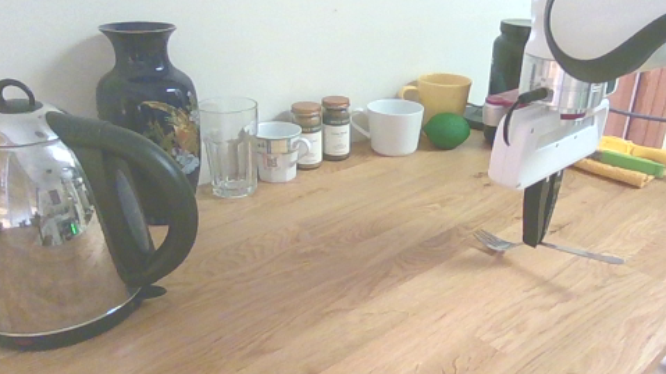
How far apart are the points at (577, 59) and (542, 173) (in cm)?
17.1
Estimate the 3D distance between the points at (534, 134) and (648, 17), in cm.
16.7
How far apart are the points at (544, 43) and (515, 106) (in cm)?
7.4
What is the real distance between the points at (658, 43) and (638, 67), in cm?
3.3
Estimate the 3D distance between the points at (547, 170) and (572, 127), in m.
0.062
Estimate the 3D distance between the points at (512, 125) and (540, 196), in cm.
12.3
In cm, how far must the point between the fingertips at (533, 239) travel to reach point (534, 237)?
1.4
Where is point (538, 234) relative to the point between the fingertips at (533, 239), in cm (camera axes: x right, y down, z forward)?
0.2, -0.8, -2.0
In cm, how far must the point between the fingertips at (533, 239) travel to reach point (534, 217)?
3.9
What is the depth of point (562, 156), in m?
0.599
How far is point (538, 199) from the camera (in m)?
0.616
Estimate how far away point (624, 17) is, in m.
0.393
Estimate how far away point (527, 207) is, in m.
0.632
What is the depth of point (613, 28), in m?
0.399
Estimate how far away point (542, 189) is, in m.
0.606
